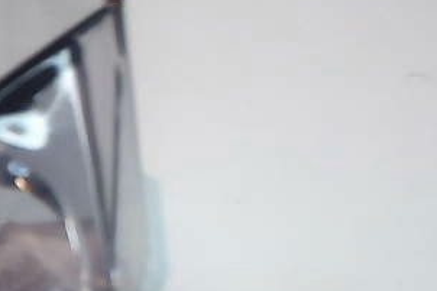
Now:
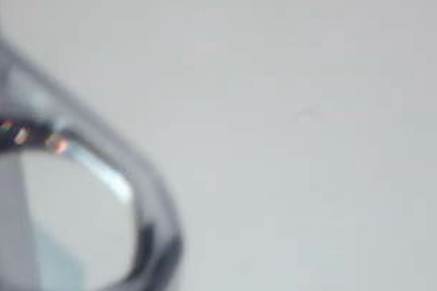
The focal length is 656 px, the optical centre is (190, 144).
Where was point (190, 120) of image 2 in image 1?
[296, 83]
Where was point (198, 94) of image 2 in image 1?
[302, 57]
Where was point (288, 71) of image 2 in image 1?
[391, 33]
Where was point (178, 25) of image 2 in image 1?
out of view
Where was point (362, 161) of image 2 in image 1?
out of view
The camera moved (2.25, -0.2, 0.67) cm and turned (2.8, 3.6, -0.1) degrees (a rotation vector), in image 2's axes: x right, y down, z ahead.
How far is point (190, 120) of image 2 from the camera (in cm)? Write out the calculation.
Match in image 1: (296, 83)
Lens distortion: small
Without the rotation = (296, 83) rotated by (-2.8, -3.6, 0.1) degrees = (254, 116)
Parallax in x = 254 − 190 = 64 px
Pixels from centre = 254 − 190 = 64 px
Depth = (focal length × move right − pixels from centre × move ahead) ÷ parallax = (656 × 2.25 − 64 × 0.67) ÷ 64 = (1476 − 42.88) ÷ 64 = 1433.12 ÷ 64 = 22.4 cm
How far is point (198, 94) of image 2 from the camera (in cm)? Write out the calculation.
Match in image 1: (302, 57)
Lens distortion: small
Without the rotation = (302, 57) rotated by (-2.8, -3.6, 0.1) degrees = (260, 90)
Parallax in x = 260 − 198 = 62 px
Pixels from centre = 260 − 190 = 70 px
Depth = (focal length × move right − pixels from centre × move ahead) ÷ parallax = (656 × 2.25 − 70 × 0.67) ÷ 62 = (1476 − 46.9) ÷ 62 = 1429.1 ÷ 62 = 23.0 cm
